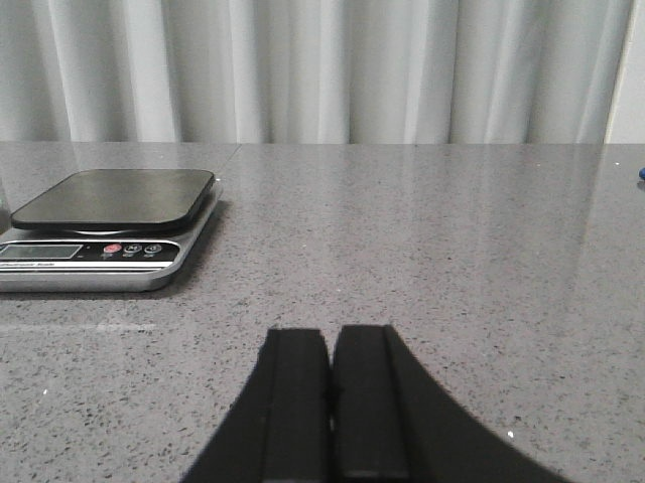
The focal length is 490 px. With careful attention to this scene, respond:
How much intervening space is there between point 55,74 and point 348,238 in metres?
0.601

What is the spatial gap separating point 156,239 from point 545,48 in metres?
0.638

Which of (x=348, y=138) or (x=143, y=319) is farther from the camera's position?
(x=348, y=138)

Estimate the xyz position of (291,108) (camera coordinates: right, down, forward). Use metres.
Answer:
(-0.043, -0.192, 0.782)

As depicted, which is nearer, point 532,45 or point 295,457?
point 295,457

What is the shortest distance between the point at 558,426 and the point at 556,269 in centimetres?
17.6

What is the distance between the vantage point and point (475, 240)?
16.95 inches

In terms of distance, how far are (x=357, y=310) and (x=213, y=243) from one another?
0.515 ft

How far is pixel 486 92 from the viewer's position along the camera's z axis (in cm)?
74.8

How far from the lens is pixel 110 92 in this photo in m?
0.795

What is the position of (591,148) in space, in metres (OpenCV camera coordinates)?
(0.409, -0.123, 0.753)

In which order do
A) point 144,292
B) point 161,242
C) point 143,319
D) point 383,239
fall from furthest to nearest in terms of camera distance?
point 383,239 > point 161,242 > point 144,292 > point 143,319

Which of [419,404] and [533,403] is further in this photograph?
[533,403]

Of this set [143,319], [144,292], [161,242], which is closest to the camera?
[143,319]

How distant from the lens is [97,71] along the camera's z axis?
77.3 centimetres

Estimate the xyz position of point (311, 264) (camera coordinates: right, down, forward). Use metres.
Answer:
(-0.006, 0.027, 0.388)

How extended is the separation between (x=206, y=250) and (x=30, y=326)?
0.455 feet

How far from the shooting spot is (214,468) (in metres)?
0.067

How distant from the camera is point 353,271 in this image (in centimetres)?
37.6

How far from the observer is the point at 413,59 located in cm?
72.9

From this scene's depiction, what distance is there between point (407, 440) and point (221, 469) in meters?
0.027

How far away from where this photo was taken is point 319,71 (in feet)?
2.458

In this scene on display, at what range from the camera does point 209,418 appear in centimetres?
23.7
